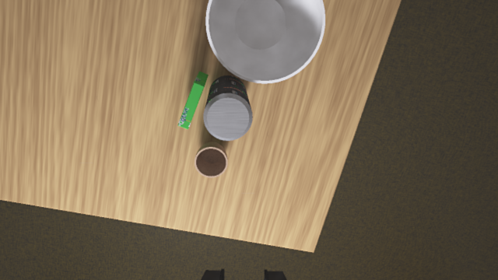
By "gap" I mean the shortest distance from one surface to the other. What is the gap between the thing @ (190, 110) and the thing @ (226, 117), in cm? 0.8
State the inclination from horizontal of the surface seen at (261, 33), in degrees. 0
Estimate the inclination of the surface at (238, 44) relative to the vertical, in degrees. 47
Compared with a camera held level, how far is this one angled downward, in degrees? 71
